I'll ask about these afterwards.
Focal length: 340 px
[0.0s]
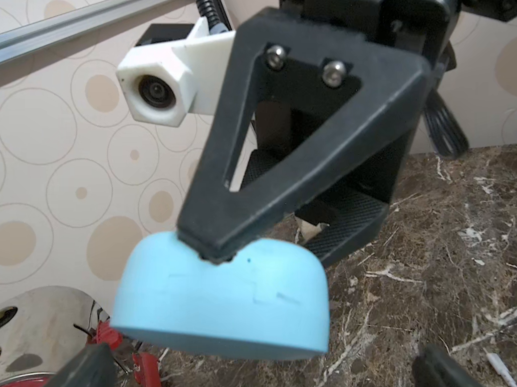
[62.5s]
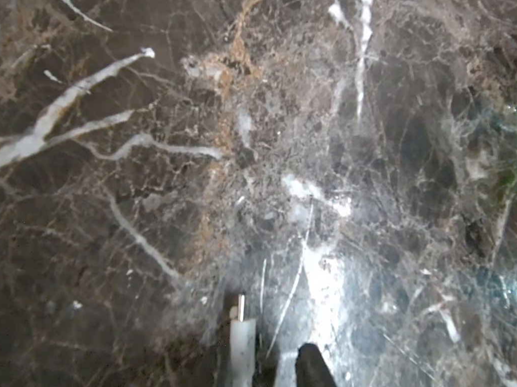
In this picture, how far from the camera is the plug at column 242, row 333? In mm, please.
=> Approximately 109 millimeters.
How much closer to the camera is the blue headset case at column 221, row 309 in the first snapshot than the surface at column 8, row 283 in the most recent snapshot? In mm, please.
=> 22 millimeters.
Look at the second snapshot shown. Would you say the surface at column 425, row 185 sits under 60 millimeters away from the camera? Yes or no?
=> No.
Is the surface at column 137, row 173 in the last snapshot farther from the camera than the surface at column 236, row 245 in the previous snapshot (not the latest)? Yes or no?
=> Yes.
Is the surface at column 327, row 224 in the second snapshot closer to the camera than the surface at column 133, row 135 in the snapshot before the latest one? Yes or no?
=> Yes.
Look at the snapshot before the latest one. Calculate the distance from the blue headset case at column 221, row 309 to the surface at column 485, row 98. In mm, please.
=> Approximately 662 millimeters.
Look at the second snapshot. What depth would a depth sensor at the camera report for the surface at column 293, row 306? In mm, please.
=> Approximately 119 millimeters.
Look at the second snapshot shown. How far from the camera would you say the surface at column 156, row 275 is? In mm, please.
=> Approximately 112 millimeters.
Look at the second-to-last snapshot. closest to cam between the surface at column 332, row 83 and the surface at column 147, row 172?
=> The surface at column 332, row 83.
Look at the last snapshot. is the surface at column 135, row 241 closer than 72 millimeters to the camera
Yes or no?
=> No.
